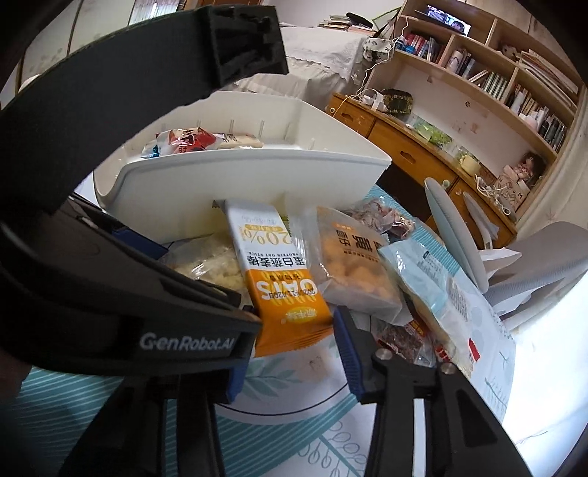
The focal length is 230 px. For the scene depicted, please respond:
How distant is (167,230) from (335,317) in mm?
143

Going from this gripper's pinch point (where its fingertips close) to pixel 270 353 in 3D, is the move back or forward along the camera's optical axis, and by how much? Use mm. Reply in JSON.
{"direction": "back", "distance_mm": 20}

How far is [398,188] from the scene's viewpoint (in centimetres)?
128.5

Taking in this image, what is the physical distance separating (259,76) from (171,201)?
1.750 metres

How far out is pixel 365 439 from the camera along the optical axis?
0.117 metres

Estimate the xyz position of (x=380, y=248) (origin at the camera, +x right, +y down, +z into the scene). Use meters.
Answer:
(0.071, -0.003, 0.178)

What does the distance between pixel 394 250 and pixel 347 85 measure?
1.395 meters

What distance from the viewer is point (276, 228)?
0.525ft

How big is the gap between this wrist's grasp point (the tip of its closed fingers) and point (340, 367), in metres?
0.067

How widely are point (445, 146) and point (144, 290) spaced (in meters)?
1.591

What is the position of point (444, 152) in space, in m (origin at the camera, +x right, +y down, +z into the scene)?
(0.855, -0.575, 0.982)

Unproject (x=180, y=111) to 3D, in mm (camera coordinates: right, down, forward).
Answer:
(-178, -220, 265)

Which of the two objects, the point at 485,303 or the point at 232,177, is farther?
the point at 485,303

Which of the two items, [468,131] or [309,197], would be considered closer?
[309,197]

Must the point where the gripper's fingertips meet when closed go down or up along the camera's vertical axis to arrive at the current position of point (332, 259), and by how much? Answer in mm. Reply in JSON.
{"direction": "up", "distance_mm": 31}

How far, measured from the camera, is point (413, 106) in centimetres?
113.2

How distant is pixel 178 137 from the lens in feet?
0.669

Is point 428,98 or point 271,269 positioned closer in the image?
point 271,269

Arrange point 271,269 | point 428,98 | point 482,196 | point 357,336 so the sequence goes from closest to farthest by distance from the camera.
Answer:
point 357,336, point 271,269, point 482,196, point 428,98

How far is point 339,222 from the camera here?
189mm

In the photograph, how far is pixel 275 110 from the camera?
0.350 m

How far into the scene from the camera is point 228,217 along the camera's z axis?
5.95 inches

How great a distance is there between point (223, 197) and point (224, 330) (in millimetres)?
127

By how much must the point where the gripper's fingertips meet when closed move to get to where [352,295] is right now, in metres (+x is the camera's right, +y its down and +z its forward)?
(0.040, -0.006, 0.028)

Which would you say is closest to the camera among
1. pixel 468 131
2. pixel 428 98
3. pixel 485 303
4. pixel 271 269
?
pixel 271 269

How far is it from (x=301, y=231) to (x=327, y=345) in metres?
0.091

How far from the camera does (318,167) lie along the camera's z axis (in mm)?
192
